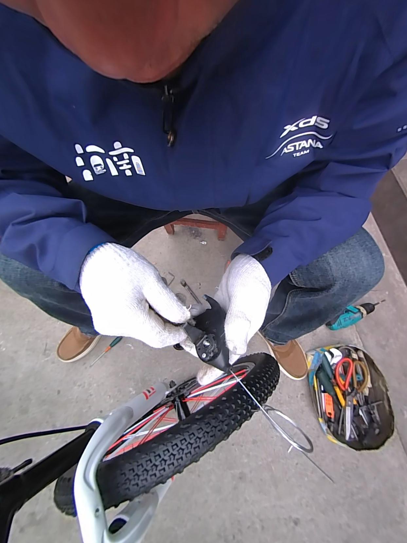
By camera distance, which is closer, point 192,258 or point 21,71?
point 21,71

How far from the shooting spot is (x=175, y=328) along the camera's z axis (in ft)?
0.78

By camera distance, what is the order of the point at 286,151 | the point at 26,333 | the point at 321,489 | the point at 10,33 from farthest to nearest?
the point at 26,333 > the point at 321,489 > the point at 286,151 > the point at 10,33

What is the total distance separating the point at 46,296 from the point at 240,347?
361 millimetres

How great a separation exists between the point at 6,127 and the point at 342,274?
43.3 centimetres

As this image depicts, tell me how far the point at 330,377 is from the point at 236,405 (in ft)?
1.80

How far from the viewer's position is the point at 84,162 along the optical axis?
0.23 meters

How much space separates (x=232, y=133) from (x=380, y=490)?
1069mm

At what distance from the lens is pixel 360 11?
0.15m

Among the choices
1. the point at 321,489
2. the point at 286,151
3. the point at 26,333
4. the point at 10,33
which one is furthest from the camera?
the point at 26,333

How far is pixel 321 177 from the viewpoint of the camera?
290 millimetres

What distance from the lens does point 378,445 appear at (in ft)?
2.14

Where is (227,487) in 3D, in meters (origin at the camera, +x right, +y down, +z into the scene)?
(0.078, 0.688, 0.670)

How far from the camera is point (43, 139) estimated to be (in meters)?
0.20

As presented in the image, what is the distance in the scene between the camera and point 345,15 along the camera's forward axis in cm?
15.5

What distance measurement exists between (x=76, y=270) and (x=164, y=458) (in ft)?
0.87

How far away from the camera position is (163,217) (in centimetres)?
48.2

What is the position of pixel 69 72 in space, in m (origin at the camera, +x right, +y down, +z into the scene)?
(-0.109, -0.162, 0.171)

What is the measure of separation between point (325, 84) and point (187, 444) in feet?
1.43

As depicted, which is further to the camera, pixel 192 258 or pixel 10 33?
pixel 192 258

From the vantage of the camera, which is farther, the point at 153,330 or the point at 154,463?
the point at 154,463

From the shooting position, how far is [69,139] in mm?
212

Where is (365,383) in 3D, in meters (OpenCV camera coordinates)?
(0.543, 0.374, 0.703)
